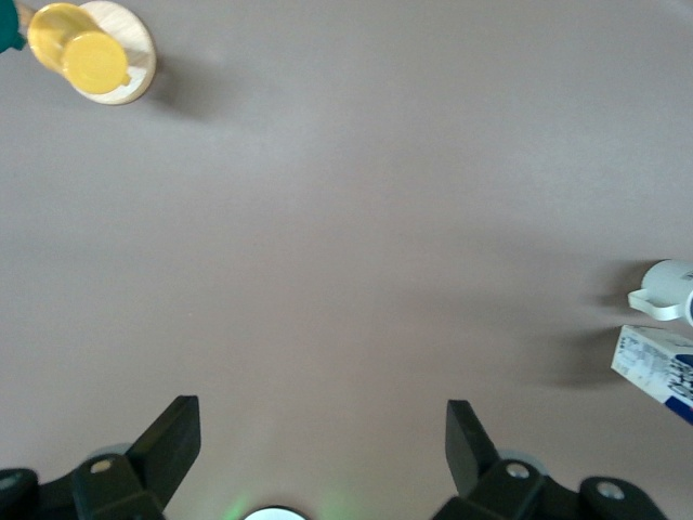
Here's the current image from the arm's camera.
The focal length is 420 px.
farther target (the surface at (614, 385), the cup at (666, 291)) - The surface at (614, 385)
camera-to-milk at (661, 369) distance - 53.9 cm
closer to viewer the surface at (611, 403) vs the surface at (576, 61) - The surface at (576, 61)
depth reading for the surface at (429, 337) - 64.5 cm
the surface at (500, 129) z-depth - 57.6 cm
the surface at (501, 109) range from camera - 57.1 cm
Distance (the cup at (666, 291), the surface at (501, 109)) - 33.1 cm
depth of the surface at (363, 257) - 62.3 cm
